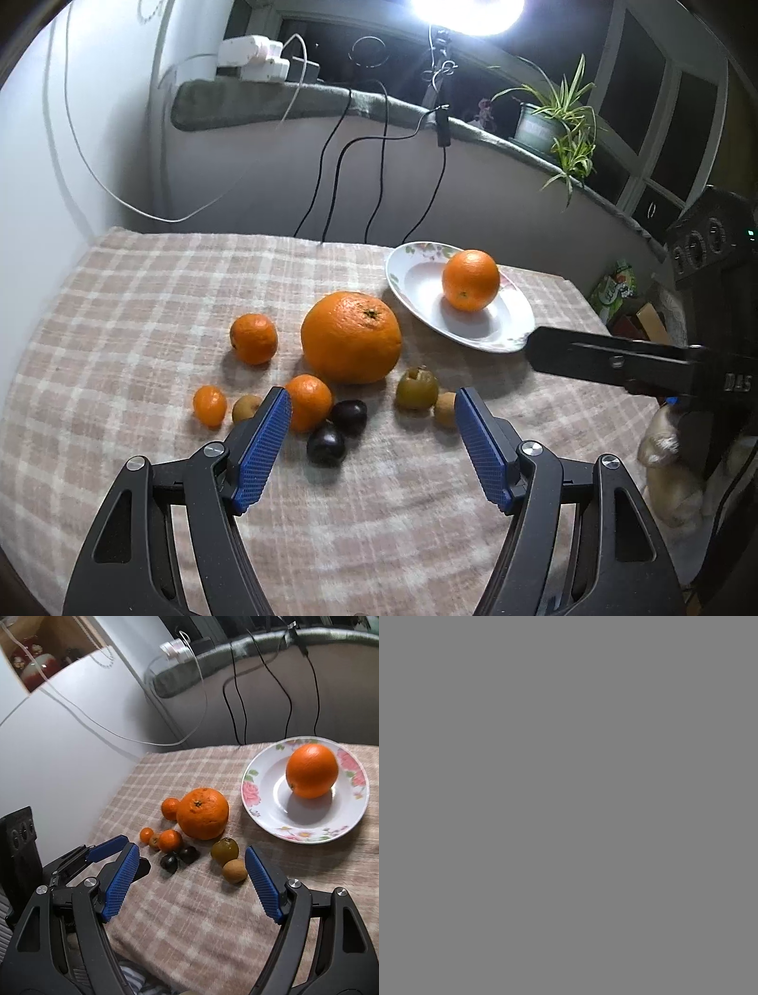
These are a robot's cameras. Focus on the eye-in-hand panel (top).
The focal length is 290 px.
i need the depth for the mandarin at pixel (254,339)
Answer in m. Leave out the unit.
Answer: 0.195
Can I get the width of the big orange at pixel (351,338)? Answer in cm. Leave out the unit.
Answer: 7.2
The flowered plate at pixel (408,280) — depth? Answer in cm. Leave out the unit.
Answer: 31.4
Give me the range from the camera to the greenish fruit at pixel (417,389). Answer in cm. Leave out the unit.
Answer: 20.4
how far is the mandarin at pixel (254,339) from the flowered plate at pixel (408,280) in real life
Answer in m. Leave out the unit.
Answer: 0.180
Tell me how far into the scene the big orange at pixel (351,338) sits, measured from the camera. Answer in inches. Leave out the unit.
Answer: 7.4
